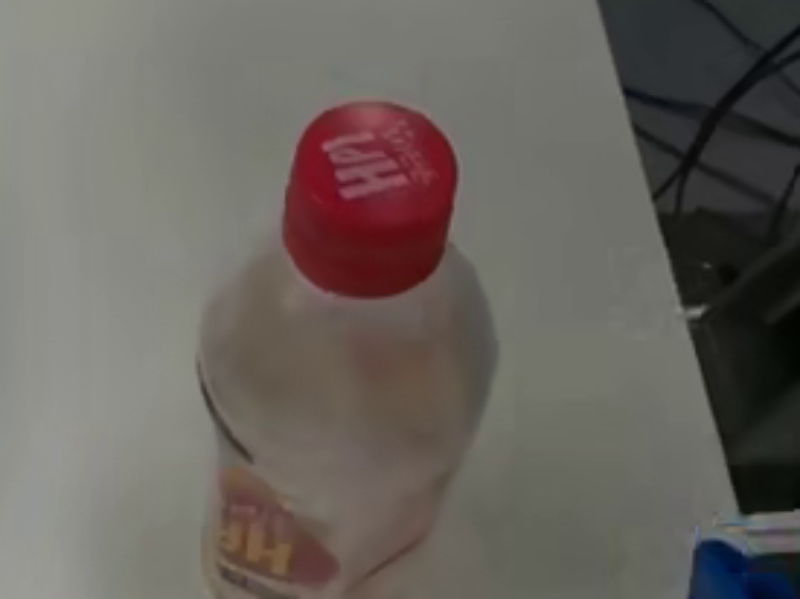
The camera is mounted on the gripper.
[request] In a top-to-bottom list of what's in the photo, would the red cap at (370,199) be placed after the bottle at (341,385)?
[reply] no
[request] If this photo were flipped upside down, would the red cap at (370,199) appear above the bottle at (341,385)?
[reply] no
